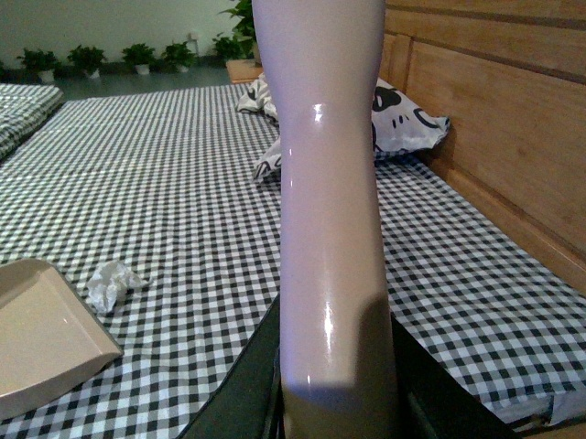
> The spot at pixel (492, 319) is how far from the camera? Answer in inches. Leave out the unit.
18.2
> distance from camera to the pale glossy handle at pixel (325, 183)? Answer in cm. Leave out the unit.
8.3
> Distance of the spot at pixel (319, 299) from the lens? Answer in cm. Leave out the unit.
7.4
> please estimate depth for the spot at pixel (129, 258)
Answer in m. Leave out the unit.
0.589
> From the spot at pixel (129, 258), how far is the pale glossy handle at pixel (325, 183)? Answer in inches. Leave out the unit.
22.8
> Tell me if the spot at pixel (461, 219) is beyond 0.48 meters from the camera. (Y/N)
Y
